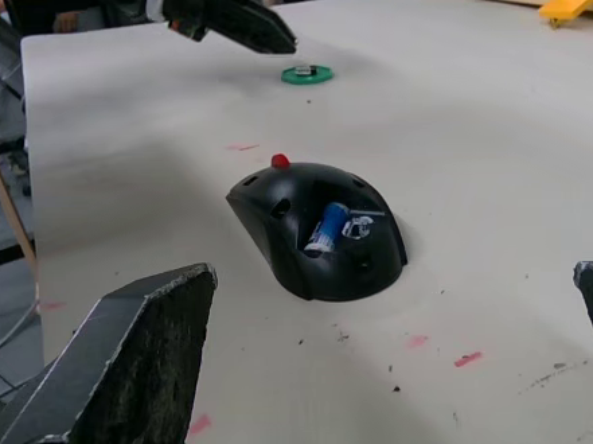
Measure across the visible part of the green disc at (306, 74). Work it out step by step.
Actual span: about 4.6 cm
Endpoints: (281, 74), (332, 74)
Apparent span = 332 - 281 = 51 px
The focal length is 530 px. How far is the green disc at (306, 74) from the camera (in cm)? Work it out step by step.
Depth = focal length * actual span / apparent span = 530 * 4.6 / 51 = 47.8 cm
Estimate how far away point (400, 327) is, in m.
0.200
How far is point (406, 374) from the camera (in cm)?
18.0
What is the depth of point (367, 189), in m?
0.240
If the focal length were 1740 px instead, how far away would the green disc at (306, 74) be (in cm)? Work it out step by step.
Depth = focal length * actual span / apparent span = 1740 * 4.6 / 51 = 156.9 cm
